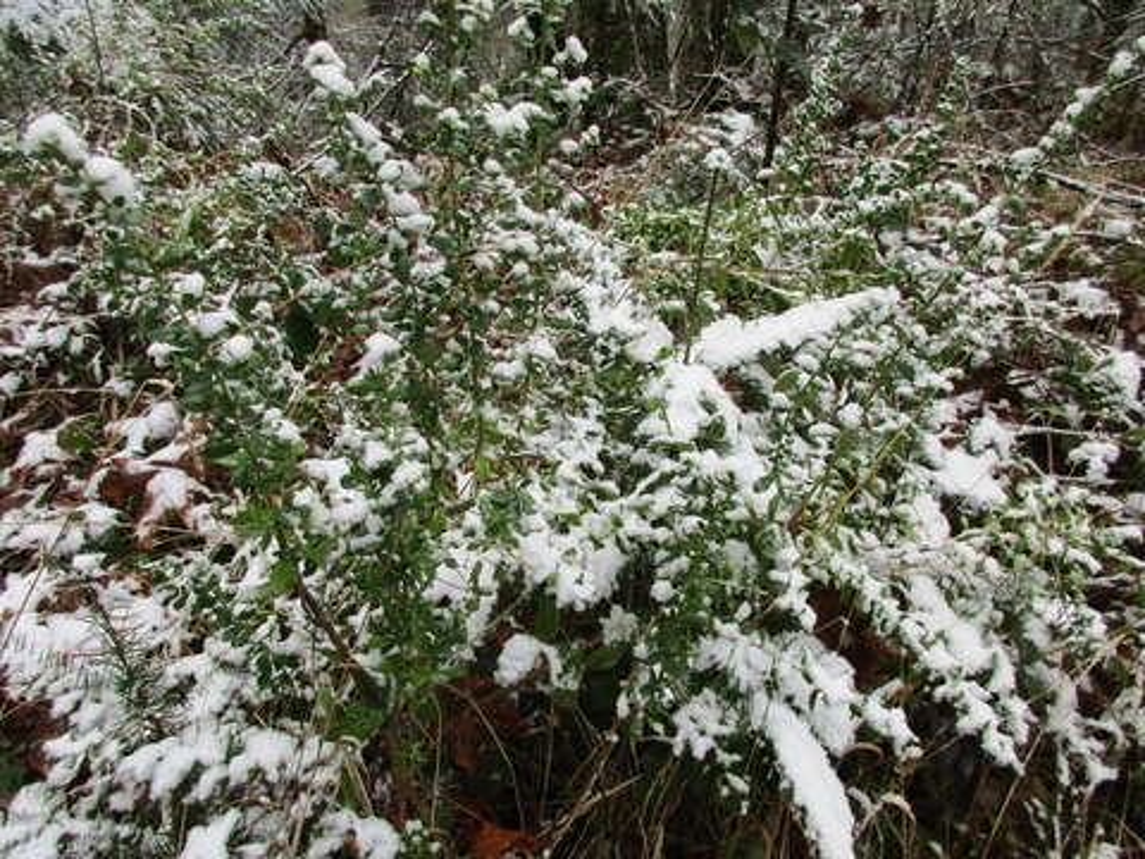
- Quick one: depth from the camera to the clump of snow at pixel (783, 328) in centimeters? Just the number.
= 103.4
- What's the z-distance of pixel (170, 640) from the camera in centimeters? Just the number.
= 97.9
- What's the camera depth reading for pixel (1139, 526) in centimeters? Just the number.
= 107.7
